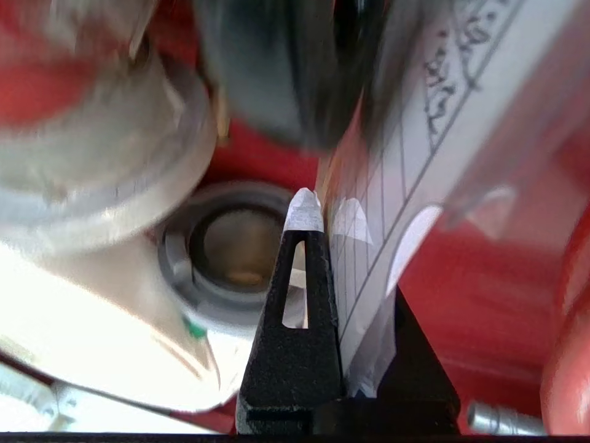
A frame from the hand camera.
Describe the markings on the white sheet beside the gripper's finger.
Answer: Dark lines and handwriting-like scribbles
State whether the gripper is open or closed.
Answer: The gripper looks mostly closed, with its fingers around a thin white sheet.
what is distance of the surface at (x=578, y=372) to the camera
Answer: 0.131 m
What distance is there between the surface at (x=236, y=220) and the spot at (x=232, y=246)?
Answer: 0.016 m
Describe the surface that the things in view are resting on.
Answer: The things are on a shiny red surface.
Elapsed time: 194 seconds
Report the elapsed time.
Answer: The elapsed time is 194 seconds.
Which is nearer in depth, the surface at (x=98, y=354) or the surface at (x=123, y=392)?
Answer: the surface at (x=98, y=354)
